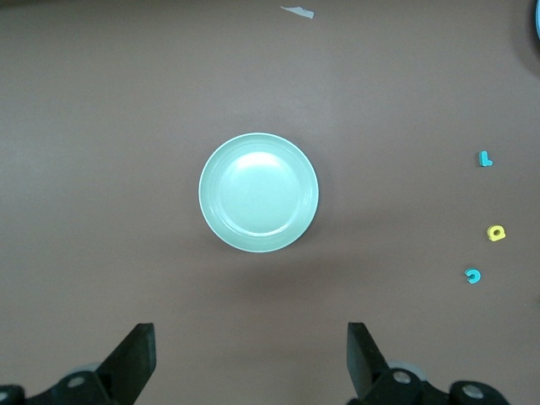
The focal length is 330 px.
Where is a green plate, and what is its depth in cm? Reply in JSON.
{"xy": [257, 185], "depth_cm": 54.9}
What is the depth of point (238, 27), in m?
0.527
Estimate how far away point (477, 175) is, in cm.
54.4
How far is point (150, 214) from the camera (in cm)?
57.1
